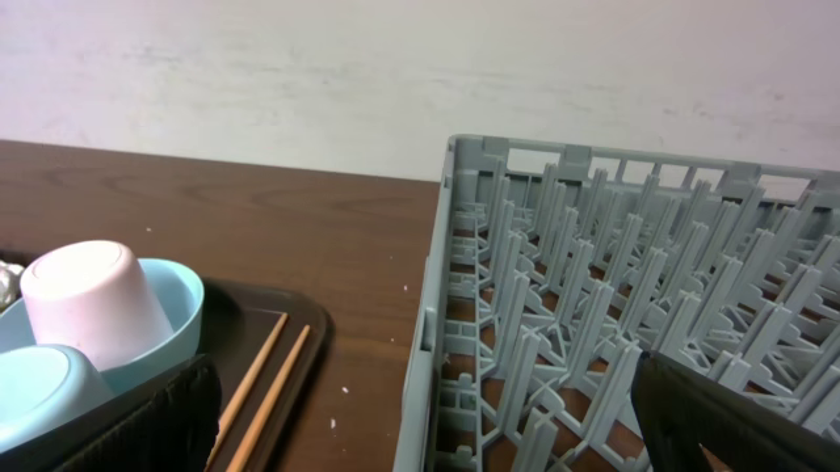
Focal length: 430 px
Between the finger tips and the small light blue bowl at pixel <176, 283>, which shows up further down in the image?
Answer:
In the image, the finger tips appear further down.
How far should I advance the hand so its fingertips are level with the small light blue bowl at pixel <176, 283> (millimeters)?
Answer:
About 194 mm, forward only.
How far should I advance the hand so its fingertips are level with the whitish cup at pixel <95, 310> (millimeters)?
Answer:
About 130 mm, forward only.
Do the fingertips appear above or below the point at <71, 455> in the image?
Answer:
The fingertips appear above the point at <71, 455> in the image.
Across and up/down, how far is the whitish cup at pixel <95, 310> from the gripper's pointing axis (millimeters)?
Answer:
To center the whitish cup at pixel <95, 310> on the tool axis, the gripper moves 186 mm to the left and 70 mm down.
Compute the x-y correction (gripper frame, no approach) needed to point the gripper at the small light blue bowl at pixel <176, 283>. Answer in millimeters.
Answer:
Shift 177 mm to the left and 91 mm down.
